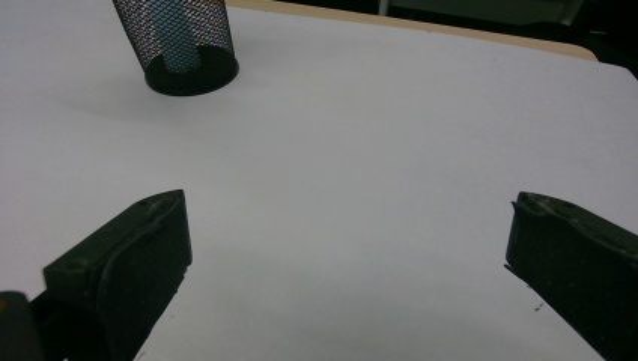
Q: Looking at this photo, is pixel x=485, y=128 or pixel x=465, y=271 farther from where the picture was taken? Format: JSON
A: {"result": "pixel x=485, y=128"}
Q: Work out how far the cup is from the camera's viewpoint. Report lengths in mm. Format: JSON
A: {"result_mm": 244}
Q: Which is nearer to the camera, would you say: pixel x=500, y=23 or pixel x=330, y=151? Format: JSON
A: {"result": "pixel x=330, y=151"}
